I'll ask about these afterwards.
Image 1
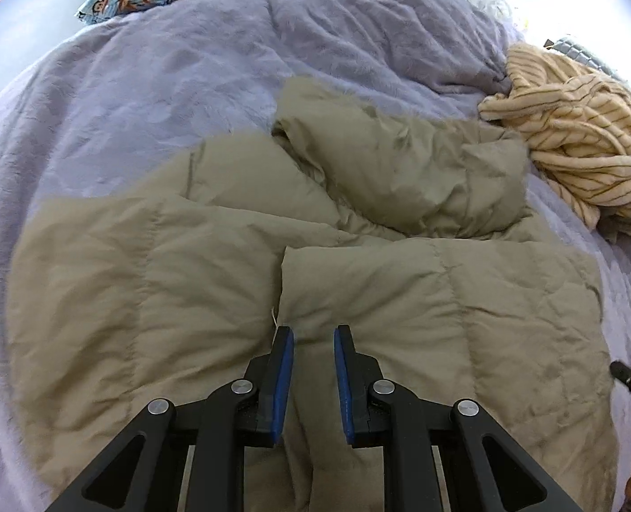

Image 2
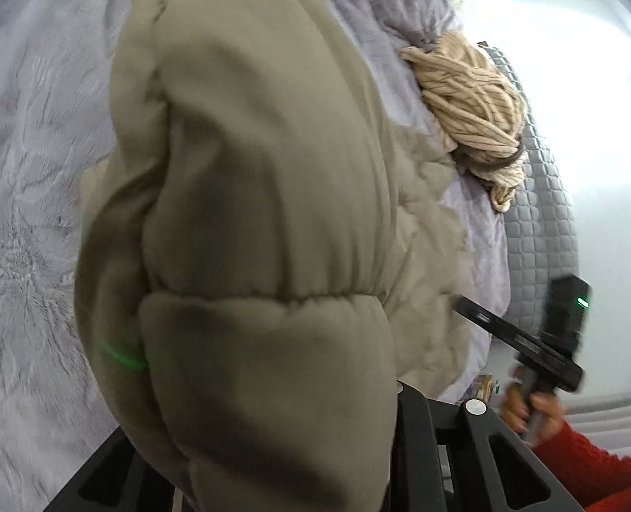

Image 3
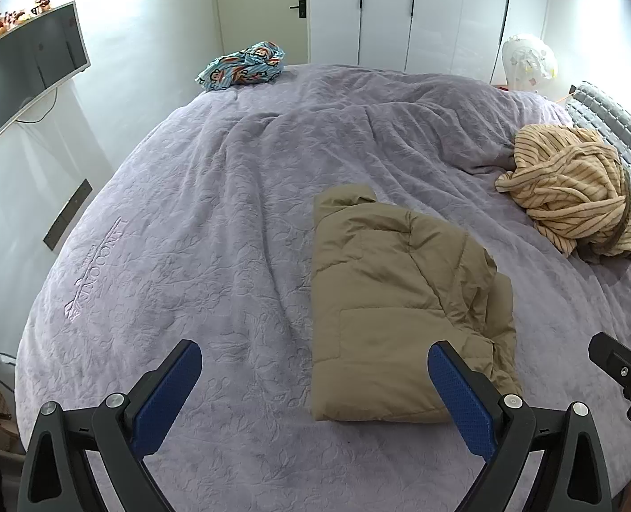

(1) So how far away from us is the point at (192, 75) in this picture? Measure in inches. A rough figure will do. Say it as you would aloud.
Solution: Seventy-two inches.
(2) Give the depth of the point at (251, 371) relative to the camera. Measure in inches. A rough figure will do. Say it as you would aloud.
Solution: Fourteen inches.
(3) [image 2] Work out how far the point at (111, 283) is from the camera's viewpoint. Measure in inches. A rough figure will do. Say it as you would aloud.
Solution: Two inches.
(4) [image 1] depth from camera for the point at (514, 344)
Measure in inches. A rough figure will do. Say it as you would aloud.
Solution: Five inches.
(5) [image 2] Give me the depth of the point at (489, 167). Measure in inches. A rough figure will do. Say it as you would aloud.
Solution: Twenty-five inches.
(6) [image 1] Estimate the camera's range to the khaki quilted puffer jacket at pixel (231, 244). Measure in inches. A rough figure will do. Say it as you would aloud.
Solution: Five inches.
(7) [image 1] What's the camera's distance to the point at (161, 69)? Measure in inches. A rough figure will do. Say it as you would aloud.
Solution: Ten inches.
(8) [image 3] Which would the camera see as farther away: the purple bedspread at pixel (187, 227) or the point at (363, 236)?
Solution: The purple bedspread at pixel (187, 227).
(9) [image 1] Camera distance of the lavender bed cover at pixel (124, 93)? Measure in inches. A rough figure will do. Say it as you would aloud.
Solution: Nine inches.
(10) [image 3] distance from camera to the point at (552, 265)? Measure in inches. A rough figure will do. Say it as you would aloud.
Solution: Nineteen inches.
